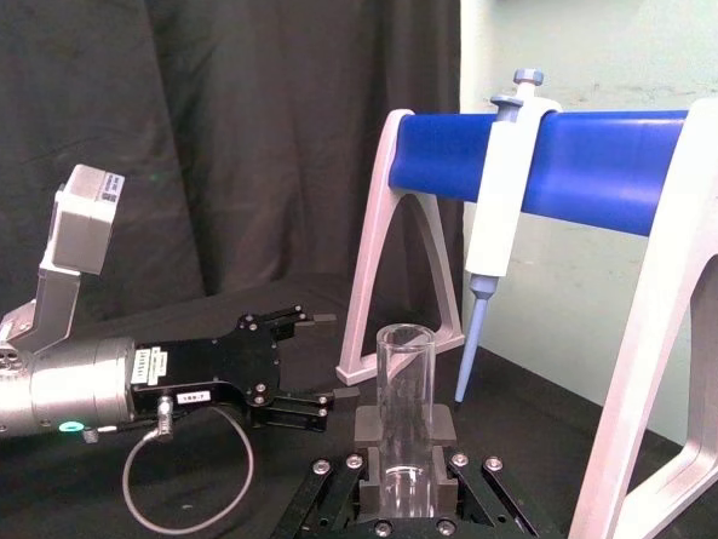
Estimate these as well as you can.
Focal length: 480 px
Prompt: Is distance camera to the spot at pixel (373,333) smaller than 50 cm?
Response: No.

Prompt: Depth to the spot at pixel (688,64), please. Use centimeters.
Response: 57.0 cm.

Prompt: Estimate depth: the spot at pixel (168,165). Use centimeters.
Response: 67.0 cm.

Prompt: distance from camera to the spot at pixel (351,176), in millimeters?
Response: 816 mm.

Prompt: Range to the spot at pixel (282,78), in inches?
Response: 28.4 in.

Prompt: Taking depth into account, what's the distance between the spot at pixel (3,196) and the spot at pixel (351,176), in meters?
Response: 0.487 m.

